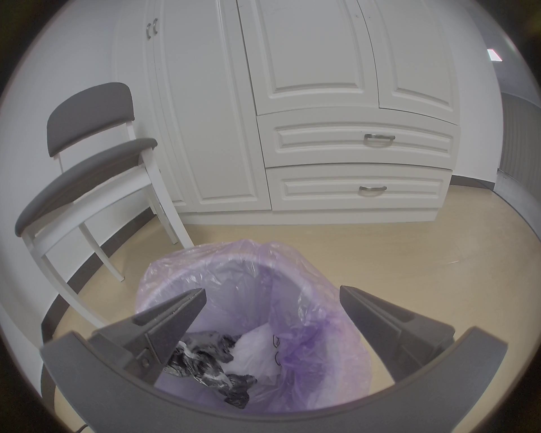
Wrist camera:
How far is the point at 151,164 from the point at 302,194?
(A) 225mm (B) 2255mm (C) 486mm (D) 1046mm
(C)
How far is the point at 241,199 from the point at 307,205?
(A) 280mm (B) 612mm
(A)
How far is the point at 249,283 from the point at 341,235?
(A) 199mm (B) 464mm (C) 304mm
(B)
